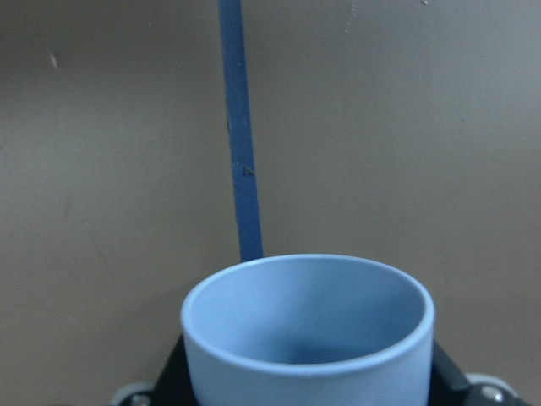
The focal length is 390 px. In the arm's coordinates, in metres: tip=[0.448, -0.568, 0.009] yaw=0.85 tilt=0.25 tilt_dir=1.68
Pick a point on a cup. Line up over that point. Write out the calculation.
Cup: pixel (303, 329)
Where the gripper would land: (301, 345)
Gap right in the picture: about 0.001 m
Gap up in the picture: about 0.006 m
Picture right, in the arm's axes = (cos(yaw), sin(yaw)) = (cos(0.85), sin(0.85)) = (0.660, 0.751)
Picture up, in the arm's axes = (-sin(yaw), cos(yaw)) = (-0.751, 0.660)
Move = gap right * picture right + gap up * picture up = 0.001 * (0.660, 0.751) + 0.006 * (-0.751, 0.660) = (-0.004, 0.005) m
Goal = tip + move = (0.448, -0.568) + (-0.004, 0.005) = (0.444, -0.563) m
Distance to move = sqrt((-0.004)^2 + 0.005^2) = 0.006 m
Lined up to begin with (within 0.02 m)? 0.006 < 0.02, so yes
